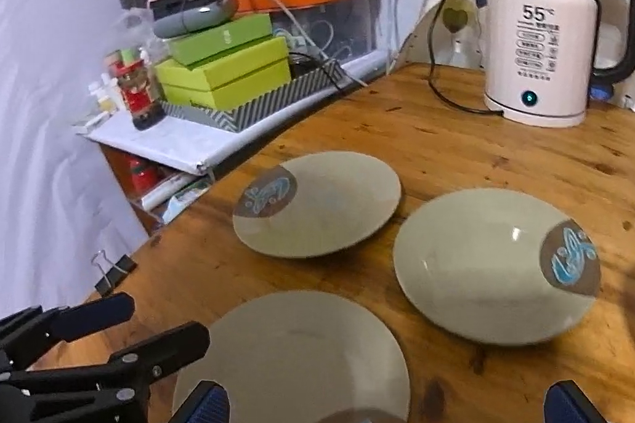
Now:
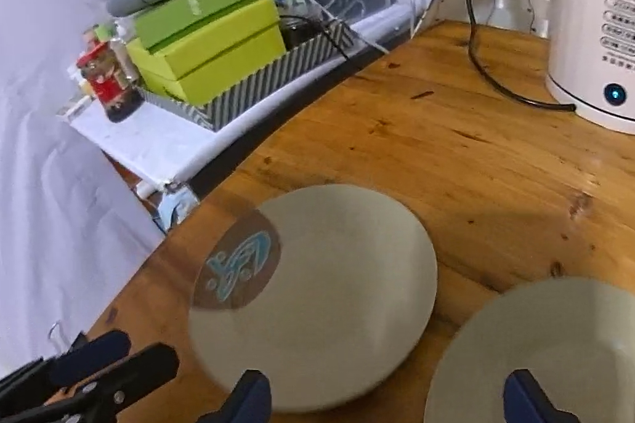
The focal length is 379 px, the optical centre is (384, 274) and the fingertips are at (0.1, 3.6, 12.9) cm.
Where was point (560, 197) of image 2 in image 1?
[486, 160]
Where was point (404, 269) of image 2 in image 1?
[377, 188]
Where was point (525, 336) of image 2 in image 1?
[455, 216]
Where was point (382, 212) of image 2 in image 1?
[364, 163]
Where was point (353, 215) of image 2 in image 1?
[345, 166]
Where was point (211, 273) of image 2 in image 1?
[248, 198]
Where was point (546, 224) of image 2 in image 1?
[475, 172]
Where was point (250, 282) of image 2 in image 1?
[275, 203]
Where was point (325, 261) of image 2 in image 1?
[326, 191]
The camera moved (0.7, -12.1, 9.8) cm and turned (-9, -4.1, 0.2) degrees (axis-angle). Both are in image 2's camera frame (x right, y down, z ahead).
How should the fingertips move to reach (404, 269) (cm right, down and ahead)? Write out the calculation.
Same point in image 1: (377, 188)
Lens distortion: small
Without the rotation = (377, 188) rotated by (9, 4.1, -0.2) degrees = (404, 122)
Disparity in y = 122 - 269 = -147 px
Pixels from centre = 122 - 274 = -152 px
Depth = (focal length * move down - pixels from centre * move ahead) / disparity = (379 * (-12.1) - (-152) * 9.8) / (-147) = (-4585.9 - (-1489.6)) / (-147) = -3096.3 / (-147) = 21.1 cm
Right of the camera = (x - centre x) * depth / focal length = (404 - 384) * 21.1 / 379 = 1.1 cm
Down from the camera = (y - centre y) * depth / focal length = (269 - 274) * 21.1 / 379 = -0.3 cm
From the fingertips = (right, down, depth) - fingertips = (1.1, -0.3, 21.1) - (0.1, 3.6, 12.9) = (1.0, -3.9, 8.2) cm
Is that point where the fingertips would close? no
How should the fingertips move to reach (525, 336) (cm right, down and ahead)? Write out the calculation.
Same point in image 1: (455, 216)
Lens distortion: small
Without the rotation = (455, 216) rotated by (9, 4.1, -0.2) degrees = (487, 151)
Disparity in y = 151 - 336 = -185 px
Pixels from centre = 151 - 274 = -123 px
Depth = (focal length * move down - pixels from centre * move ahead) / disparity = (379 * (-12.1) - (-123) * 9.8) / (-185) = (-4585.9 - (-1205.4)) / (-185) = -3380.5 / (-185) = 18.3 cm
Right of the camera ≈ 7.2 cm
Down from the camera ≈ 3.2 cm
From the fingertips = (right, down, depth) - fingertips = (7.2, 3.2, 18.3) - (0.1, 3.6, 12.9) = (7.1, -0.4, 5.4) cm
Is that point where the fingertips would close? no
